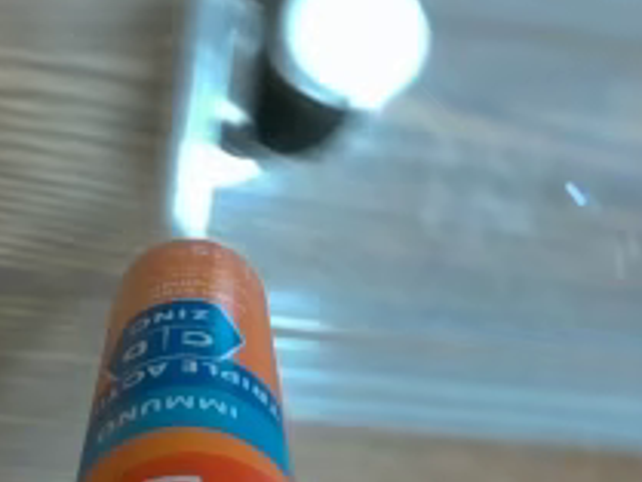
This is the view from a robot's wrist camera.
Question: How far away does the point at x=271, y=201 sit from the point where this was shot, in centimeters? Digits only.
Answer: 34.5

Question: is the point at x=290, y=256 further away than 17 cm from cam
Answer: yep

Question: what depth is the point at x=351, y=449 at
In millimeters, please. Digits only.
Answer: 359

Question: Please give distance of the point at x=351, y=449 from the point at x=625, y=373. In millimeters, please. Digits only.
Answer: 107

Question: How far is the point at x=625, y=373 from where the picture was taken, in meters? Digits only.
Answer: 0.386

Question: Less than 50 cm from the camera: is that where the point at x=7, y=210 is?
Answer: yep

